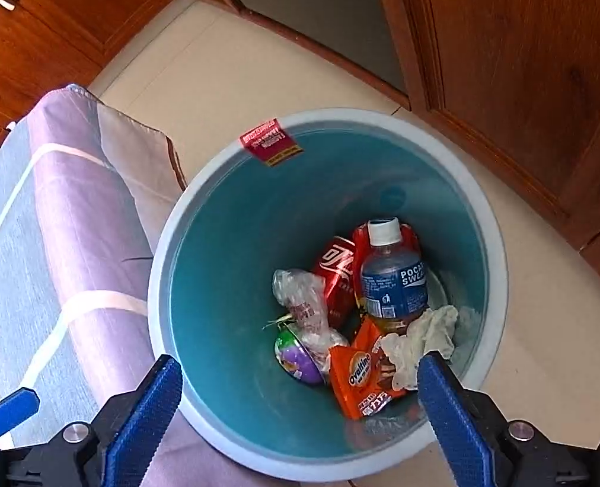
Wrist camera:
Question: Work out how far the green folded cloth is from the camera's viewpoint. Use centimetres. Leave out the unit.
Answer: Not visible.

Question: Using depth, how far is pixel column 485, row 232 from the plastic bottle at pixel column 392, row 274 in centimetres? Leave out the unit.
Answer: 15.3

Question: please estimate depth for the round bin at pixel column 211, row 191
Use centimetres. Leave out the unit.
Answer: 26.8

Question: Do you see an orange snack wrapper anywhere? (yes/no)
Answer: Yes.

